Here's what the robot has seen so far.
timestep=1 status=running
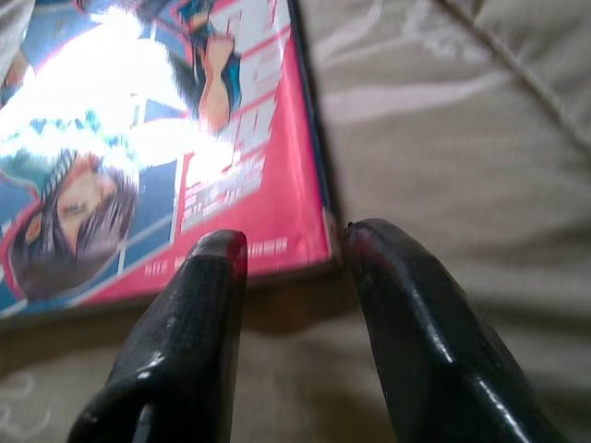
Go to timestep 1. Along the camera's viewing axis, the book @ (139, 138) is 152 millimetres out.
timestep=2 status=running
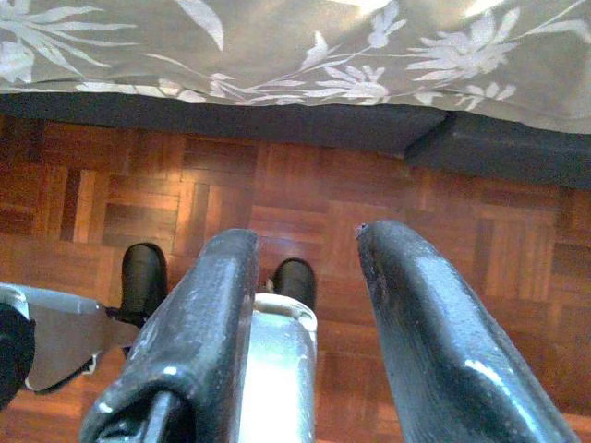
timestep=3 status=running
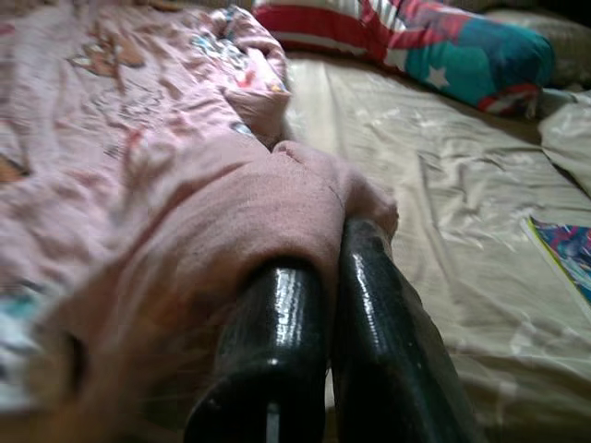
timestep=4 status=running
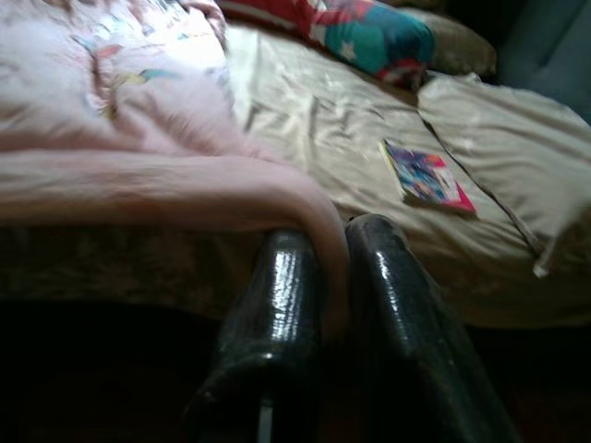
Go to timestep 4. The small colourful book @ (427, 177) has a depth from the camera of 749 millimetres.
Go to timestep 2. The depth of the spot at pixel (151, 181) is 682 millimetres.
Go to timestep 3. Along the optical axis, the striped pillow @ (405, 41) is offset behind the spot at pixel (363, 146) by 232 millimetres.
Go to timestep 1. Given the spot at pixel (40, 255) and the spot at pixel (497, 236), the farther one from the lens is the spot at pixel (40, 255).
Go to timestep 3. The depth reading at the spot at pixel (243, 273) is 64 millimetres.
